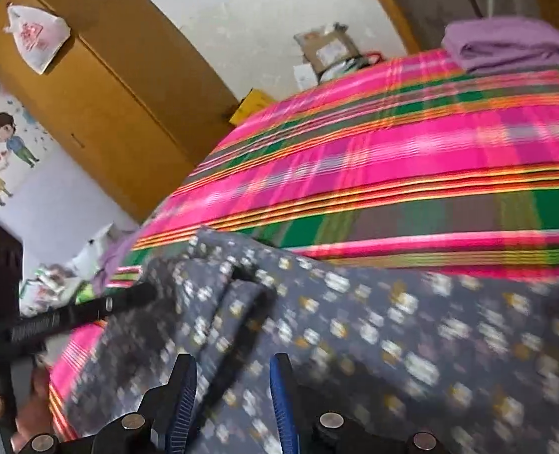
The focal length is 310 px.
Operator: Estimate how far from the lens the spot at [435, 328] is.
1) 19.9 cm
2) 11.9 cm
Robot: 2
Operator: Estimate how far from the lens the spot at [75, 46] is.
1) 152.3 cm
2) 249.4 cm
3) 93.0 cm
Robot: 3
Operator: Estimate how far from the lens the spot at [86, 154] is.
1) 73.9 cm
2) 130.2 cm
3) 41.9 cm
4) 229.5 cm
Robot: 2
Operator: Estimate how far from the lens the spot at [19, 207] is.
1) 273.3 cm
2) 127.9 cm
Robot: 2
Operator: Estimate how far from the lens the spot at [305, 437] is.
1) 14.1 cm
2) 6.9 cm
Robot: 2
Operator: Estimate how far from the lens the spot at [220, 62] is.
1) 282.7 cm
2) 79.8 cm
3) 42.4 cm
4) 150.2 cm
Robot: 4
